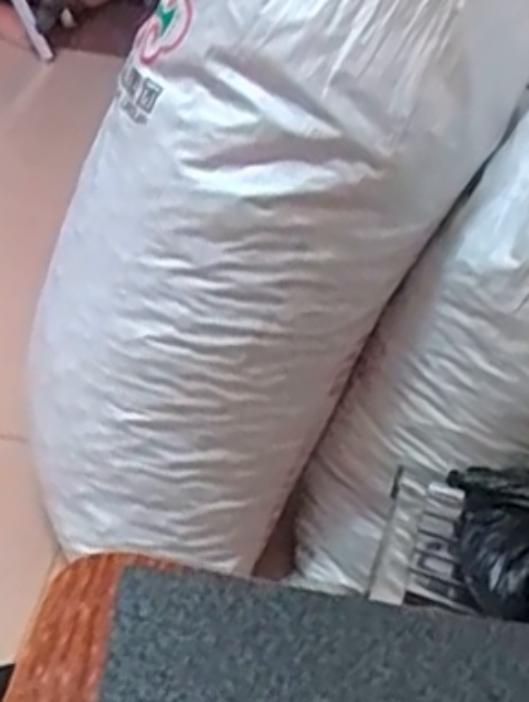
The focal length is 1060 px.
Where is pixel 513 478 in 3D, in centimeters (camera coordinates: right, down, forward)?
(21.1, 10.7, 91.1)

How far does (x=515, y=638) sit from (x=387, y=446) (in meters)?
0.658

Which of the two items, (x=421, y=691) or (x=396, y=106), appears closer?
(x=421, y=691)

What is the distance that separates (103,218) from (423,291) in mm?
293

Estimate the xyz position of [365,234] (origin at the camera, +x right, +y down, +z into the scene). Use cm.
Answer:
(8.3, -9.7, 87.8)

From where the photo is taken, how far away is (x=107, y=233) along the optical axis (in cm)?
91.6

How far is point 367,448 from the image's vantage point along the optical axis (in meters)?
1.058

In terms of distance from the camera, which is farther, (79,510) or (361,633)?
(79,510)

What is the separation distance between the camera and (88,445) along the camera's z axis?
952 mm

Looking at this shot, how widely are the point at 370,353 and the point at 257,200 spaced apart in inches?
9.99

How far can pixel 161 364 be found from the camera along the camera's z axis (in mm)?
900

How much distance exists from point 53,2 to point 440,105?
6.202 feet

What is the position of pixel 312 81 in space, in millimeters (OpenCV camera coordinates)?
(36, -208, 807)

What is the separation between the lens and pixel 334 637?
1.172ft

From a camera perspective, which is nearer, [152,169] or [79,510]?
[152,169]

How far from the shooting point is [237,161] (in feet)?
2.742

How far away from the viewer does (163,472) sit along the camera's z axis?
94.3 centimetres

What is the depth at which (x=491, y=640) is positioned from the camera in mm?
370

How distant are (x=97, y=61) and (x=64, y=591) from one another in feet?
7.725

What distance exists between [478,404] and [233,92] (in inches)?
13.68

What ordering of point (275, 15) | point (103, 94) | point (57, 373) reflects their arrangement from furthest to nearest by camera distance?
point (103, 94), point (57, 373), point (275, 15)

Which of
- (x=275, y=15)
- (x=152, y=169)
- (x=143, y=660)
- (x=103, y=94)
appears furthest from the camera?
(x=103, y=94)

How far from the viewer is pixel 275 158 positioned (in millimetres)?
827
